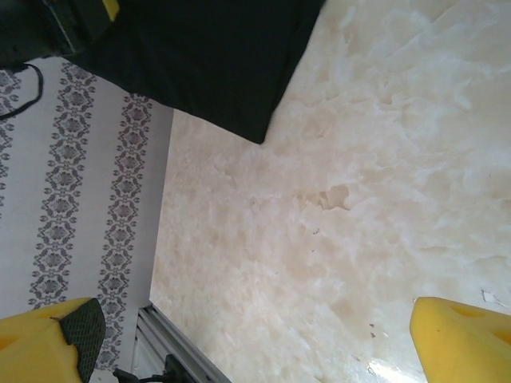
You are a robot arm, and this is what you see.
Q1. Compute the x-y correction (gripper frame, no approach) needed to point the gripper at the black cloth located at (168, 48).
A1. Left: 10.5 centimetres and up: 6.8 centimetres

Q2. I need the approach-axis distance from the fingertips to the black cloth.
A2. 34.8 centimetres

